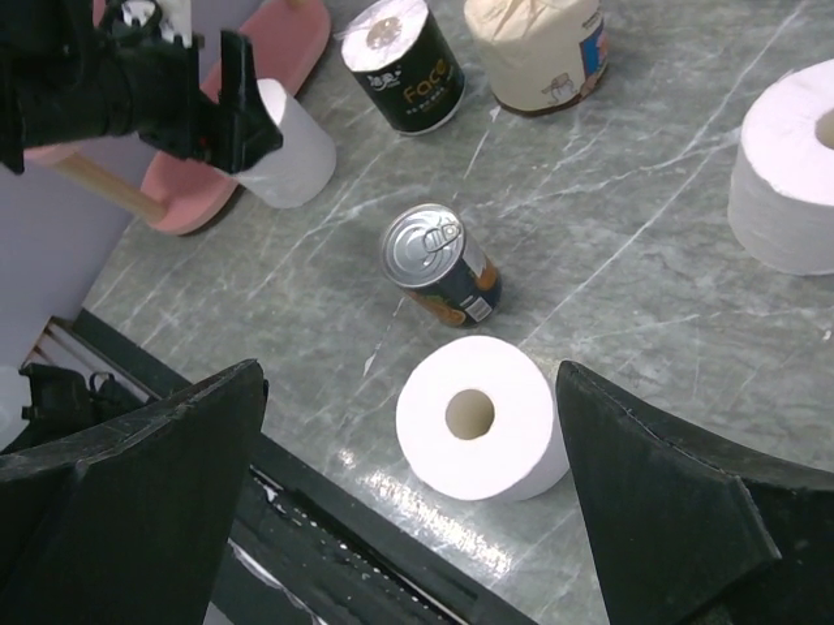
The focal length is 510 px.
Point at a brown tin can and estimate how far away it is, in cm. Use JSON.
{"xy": [441, 266], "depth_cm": 38.8}
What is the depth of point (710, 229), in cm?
42.0
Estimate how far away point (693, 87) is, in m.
0.467
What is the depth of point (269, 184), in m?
0.582
